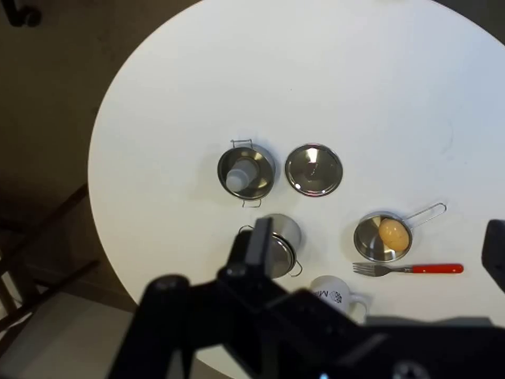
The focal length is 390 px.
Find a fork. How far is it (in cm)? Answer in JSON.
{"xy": [365, 269], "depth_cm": 74.7}
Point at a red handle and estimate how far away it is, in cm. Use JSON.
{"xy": [452, 267], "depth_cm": 69.3}
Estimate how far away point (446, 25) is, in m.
0.54
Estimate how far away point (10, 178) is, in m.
2.08
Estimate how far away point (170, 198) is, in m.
0.78
